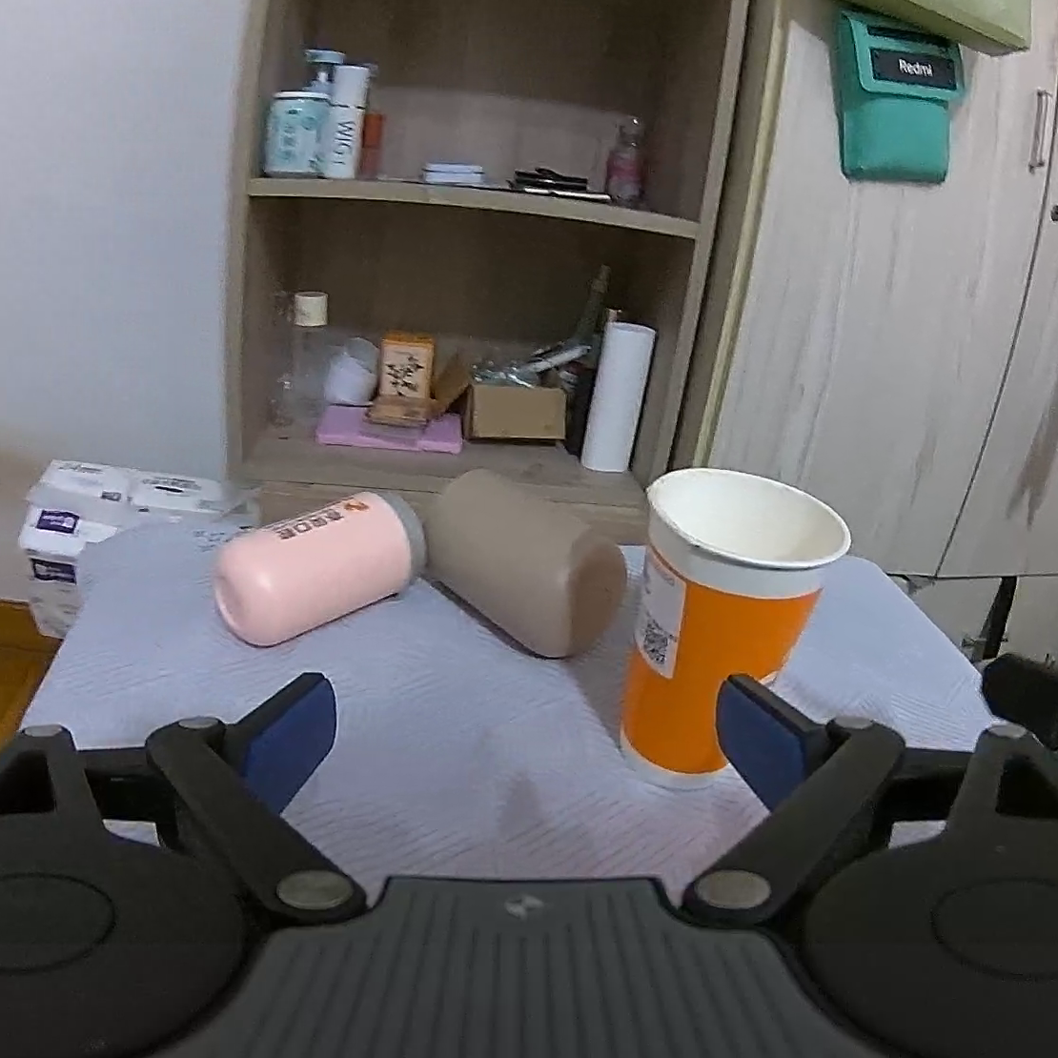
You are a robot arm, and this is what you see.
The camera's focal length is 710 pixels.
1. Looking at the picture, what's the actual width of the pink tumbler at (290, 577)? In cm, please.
5.8 cm
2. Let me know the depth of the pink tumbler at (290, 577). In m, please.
Its depth is about 0.345 m.
